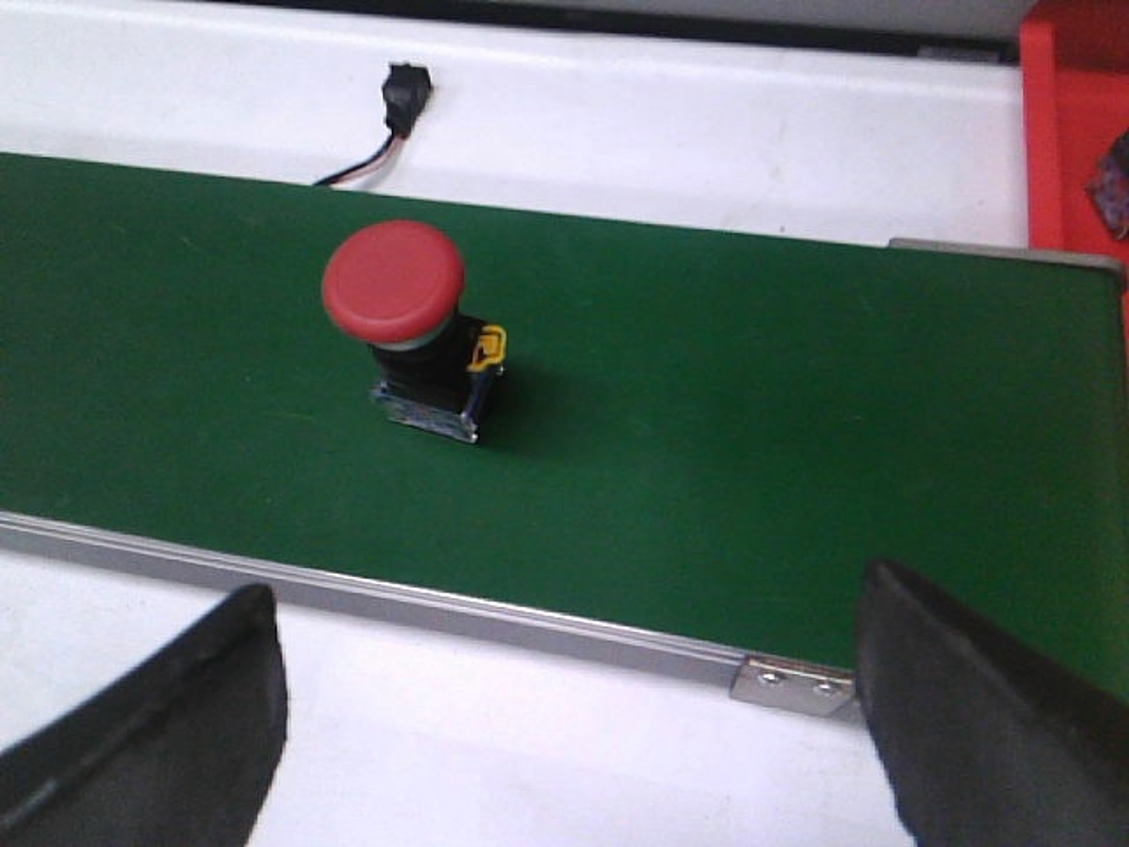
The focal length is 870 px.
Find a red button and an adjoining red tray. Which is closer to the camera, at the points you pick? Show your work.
Red button: at (394, 277), depth ≈ 21.6 cm
Adjoining red tray: at (1071, 39), depth ≈ 40.4 cm
Compare the depths: 21.6 < 40.4
Answer: red button
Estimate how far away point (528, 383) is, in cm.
29.6
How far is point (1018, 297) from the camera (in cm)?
29.3
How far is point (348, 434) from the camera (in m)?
0.294
